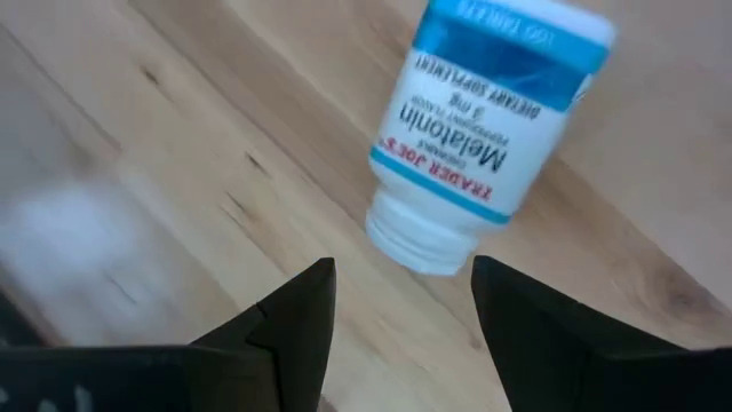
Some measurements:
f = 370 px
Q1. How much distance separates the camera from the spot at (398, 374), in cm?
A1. Approx. 18.5cm.

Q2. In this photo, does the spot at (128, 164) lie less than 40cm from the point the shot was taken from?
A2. Yes.

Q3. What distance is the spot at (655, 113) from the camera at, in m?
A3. Approx. 0.115m.

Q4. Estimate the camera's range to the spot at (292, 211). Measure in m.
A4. Approx. 0.183m.

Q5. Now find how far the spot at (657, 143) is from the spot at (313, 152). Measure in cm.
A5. Approx. 12.8cm.

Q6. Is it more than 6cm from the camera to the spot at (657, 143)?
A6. Yes.

